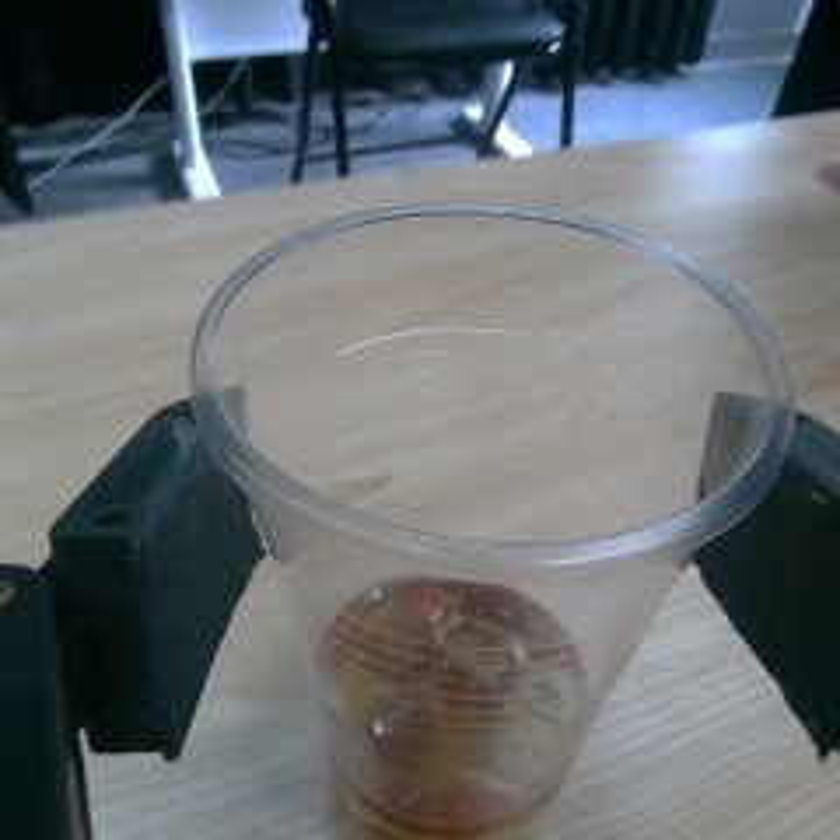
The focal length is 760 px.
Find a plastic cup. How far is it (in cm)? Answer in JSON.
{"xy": [463, 362], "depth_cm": 13.2}
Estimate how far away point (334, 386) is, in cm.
12.1
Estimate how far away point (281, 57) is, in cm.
191.4
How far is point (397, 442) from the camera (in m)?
0.140
